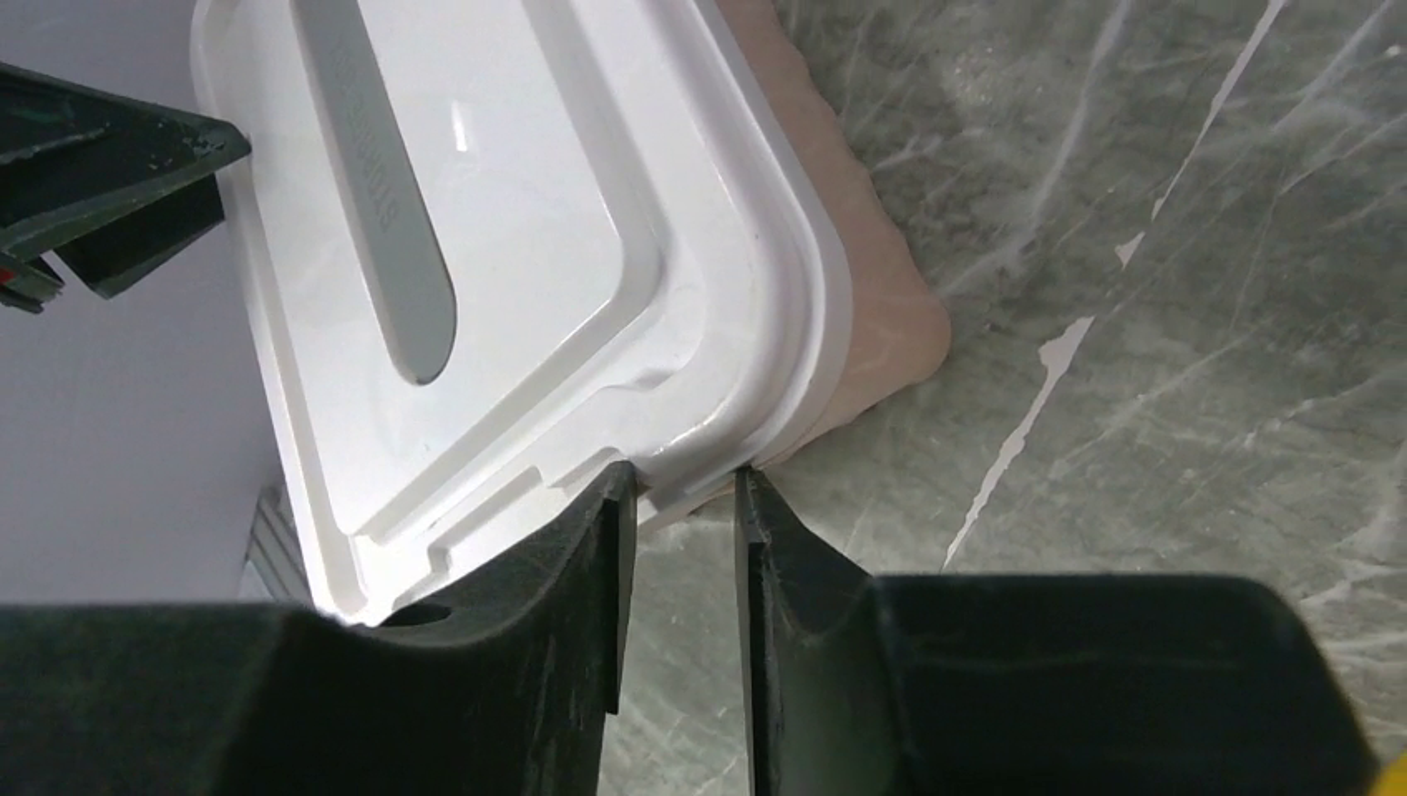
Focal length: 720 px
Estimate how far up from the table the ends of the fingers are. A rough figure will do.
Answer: 15 cm
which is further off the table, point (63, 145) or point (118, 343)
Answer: point (63, 145)
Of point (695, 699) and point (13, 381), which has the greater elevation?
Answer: point (13, 381)
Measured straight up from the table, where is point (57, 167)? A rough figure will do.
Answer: 21 cm
